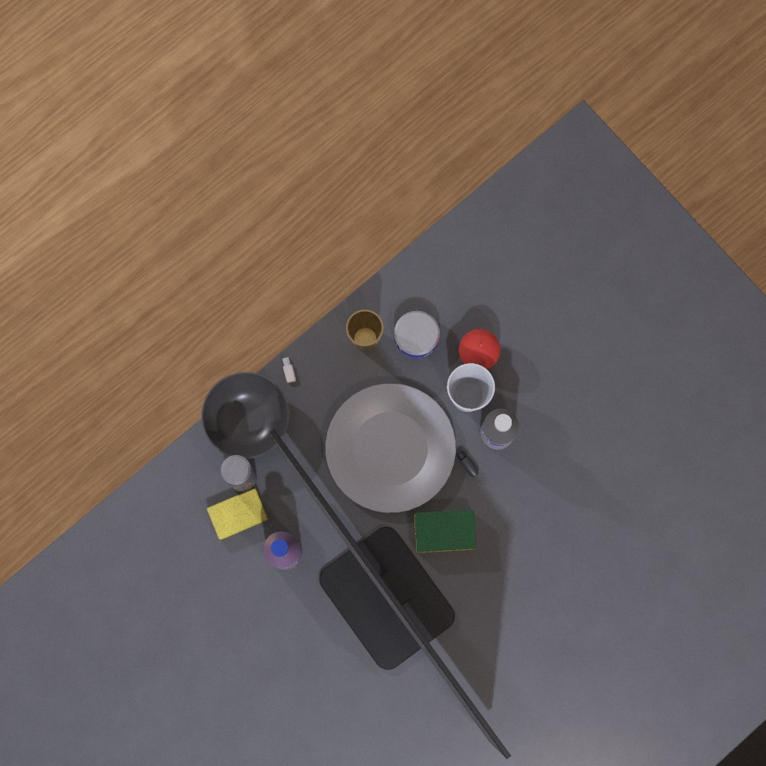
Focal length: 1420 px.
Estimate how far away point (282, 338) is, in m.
3.611
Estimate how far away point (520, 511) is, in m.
2.626
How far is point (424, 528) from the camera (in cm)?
258.5
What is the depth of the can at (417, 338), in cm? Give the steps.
Actual span: about 8.7 cm
Opposite edges: (417, 311), (417, 357)
Span in the image = 357 - 311 = 46 px
Depth = focal length * actual span / span in the image = 1420 * 8.7 / 46 = 268.6 cm
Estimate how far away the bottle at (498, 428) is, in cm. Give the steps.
Actual span: about 6.1 cm
Opposite edges: (485, 420), (513, 439)
Span in the image = sqrt((513 - 485)^2 + (439 - 420)^2) = 34 px
Depth = focal length * actual span / span in the image = 1420 * 6.1 / 34 = 254.8 cm
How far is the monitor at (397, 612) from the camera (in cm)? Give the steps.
Actual span: about 60.8 cm
Opposite edges: (281, 452), (497, 750)
Span in the image = sqrt((497 - 281)^2 + (750 - 452)^2) = 368 px
Depth = focal length * actual span / span in the image = 1420 * 60.8 / 368 = 234.6 cm
